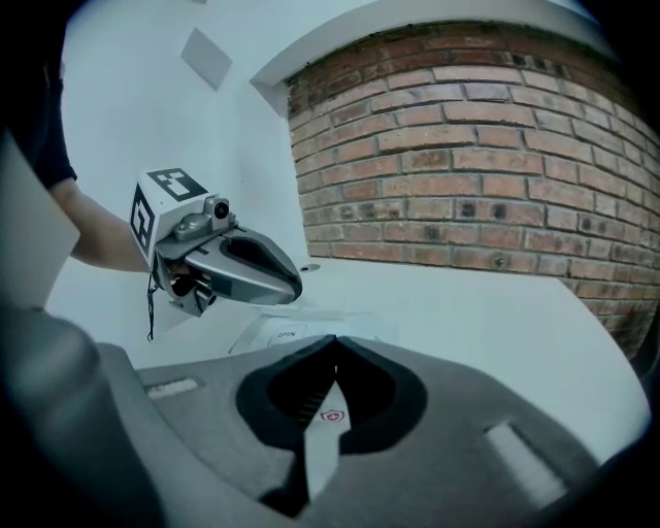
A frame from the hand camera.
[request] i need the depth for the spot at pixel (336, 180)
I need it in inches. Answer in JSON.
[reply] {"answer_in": 17.6}
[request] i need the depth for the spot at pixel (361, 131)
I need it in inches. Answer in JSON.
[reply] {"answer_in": 13.9}
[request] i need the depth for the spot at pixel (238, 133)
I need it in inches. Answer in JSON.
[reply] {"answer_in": 13.6}
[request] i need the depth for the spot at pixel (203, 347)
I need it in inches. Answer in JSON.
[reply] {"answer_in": 8.1}
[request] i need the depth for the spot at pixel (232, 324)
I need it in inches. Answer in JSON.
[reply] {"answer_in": 10.5}
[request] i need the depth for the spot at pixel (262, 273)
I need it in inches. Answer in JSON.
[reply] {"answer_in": 5.3}
